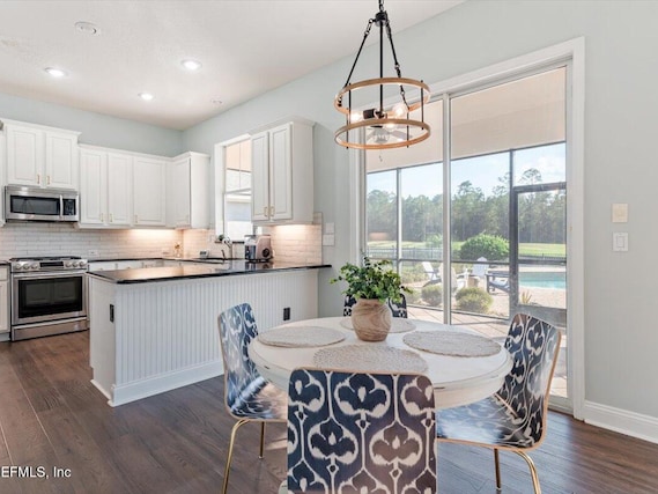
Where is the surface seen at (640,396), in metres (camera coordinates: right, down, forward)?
(1.82, 0.87, 2.32)

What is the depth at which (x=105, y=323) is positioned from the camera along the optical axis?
2.85 m

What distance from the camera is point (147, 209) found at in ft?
18.6

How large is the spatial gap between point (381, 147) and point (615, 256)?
1650 mm

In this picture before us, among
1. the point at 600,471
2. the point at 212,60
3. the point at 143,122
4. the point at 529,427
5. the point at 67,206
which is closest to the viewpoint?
the point at 529,427

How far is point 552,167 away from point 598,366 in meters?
1.33

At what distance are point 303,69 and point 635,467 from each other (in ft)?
13.4

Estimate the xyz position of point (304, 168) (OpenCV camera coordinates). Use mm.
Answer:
(-261, -833, 4040)

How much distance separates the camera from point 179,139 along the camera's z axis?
6.31 metres

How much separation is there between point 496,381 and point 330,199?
286 cm

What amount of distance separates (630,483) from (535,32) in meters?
2.70

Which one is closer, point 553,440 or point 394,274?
point 394,274

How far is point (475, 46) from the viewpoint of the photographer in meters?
2.96

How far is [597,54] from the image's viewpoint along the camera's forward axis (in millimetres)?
2445

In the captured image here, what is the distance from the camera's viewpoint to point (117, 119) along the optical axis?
5568mm

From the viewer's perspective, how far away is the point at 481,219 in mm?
3045

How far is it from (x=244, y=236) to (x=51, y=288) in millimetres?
2413

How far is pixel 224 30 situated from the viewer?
3.28m

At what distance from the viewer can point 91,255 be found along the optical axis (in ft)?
17.9

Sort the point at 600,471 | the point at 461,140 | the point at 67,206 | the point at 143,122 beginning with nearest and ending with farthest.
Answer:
the point at 600,471
the point at 461,140
the point at 67,206
the point at 143,122

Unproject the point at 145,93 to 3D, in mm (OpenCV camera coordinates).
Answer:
(-2272, -1898, 4624)

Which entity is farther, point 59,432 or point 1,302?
point 1,302

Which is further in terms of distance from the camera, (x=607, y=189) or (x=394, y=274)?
(x=607, y=189)
